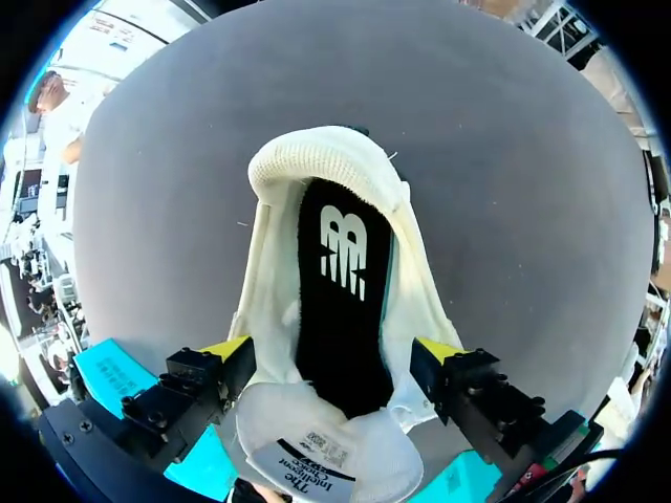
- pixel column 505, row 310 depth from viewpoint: 16.1 cm
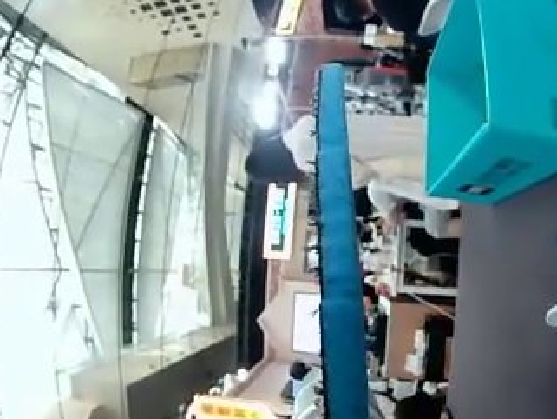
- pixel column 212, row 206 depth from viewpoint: 638.0 cm
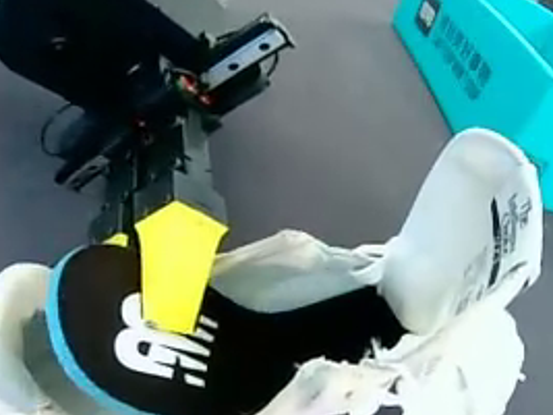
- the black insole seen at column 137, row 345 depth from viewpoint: 12.3 cm
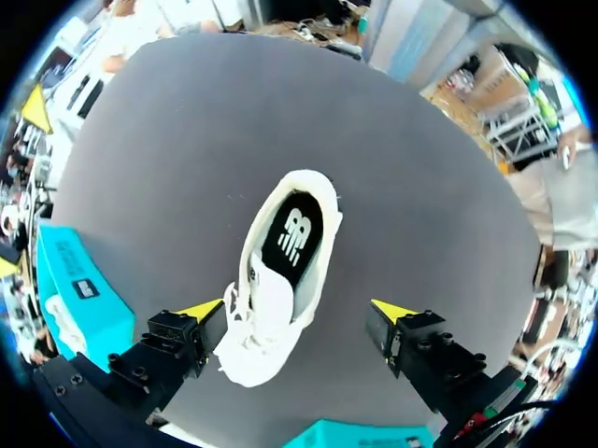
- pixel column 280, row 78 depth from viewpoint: 27.3 cm
